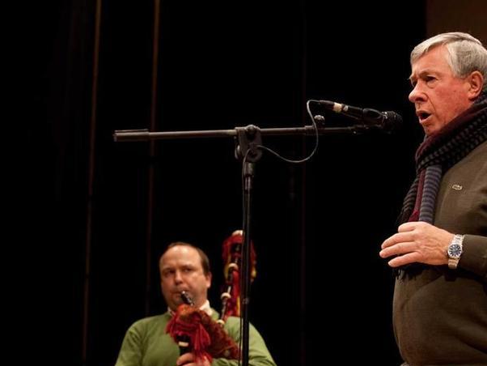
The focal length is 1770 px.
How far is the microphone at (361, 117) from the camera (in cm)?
490.2
